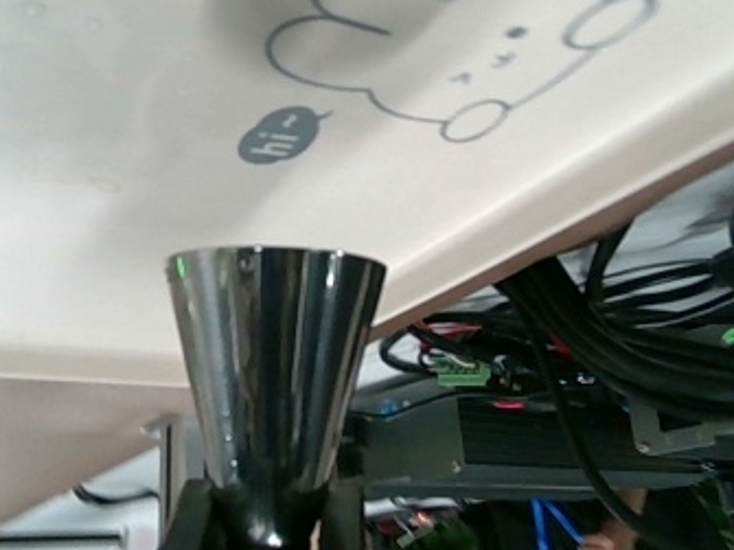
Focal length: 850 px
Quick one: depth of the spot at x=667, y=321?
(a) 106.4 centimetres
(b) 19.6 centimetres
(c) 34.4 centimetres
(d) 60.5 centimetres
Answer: (c)
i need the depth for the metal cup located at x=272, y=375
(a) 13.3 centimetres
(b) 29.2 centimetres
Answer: (a)
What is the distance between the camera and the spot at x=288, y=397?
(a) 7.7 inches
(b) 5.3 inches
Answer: (b)
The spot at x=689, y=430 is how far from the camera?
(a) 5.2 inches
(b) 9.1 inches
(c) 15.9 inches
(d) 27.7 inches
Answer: (c)
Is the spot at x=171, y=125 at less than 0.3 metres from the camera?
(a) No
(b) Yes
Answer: (b)
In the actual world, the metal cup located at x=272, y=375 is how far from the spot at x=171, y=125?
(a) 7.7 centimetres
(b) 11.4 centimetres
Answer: (a)
